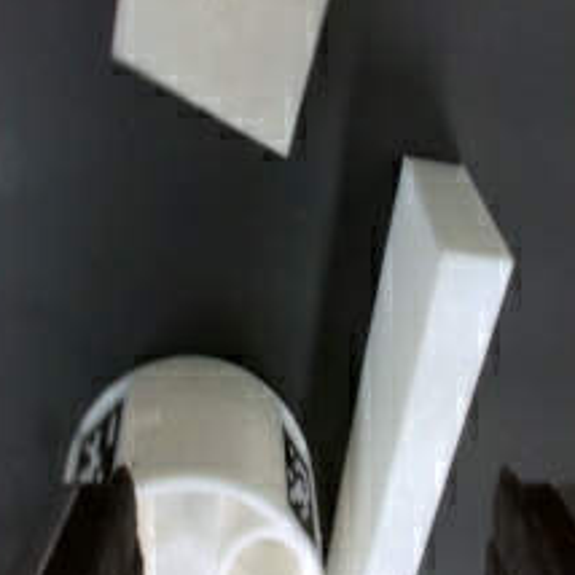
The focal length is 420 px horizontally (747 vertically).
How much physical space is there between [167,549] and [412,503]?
0.094m

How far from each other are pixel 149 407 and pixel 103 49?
2.48 inches

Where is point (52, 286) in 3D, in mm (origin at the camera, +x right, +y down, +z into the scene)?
(-74, 0, 134)

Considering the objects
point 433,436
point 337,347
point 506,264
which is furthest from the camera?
point 337,347

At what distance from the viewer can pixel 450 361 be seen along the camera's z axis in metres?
0.121

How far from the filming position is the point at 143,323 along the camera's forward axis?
5.61 inches

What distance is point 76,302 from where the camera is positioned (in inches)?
5.38

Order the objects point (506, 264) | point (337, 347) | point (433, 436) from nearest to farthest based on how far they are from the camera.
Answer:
1. point (506, 264)
2. point (433, 436)
3. point (337, 347)

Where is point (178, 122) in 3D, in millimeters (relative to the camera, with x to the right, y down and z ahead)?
(-31, -26, 120)

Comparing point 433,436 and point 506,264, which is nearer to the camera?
point 506,264

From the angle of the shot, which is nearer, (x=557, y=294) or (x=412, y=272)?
(x=412, y=272)

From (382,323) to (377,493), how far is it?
0.033m

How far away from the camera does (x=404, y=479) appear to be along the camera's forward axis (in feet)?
0.452

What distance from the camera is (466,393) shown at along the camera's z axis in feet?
0.412

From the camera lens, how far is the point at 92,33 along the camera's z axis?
10.9cm

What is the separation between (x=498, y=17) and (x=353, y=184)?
1.88 inches

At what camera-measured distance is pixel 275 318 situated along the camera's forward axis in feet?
0.486

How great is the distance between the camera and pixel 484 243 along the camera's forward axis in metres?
0.113

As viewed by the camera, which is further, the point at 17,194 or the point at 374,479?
the point at 374,479

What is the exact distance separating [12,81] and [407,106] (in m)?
0.108

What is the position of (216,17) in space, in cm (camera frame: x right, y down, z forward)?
(-1.3, -2.8, 7.8)

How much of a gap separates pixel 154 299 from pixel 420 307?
0.084m

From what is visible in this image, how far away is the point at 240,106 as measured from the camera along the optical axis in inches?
3.31
